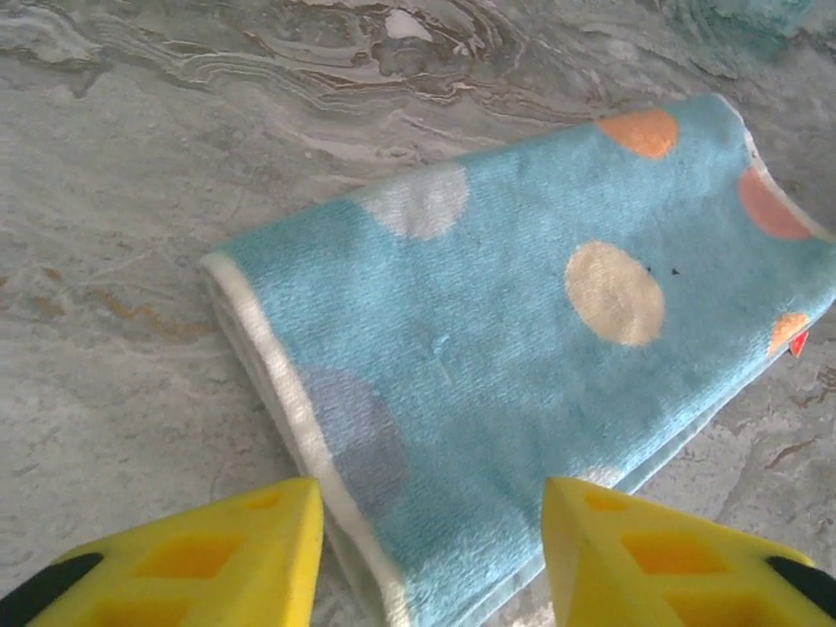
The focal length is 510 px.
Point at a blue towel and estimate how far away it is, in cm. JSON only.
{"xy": [483, 325], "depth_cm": 16.5}
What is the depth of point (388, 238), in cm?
15.7
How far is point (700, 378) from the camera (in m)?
0.18
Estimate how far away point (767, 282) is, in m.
0.22
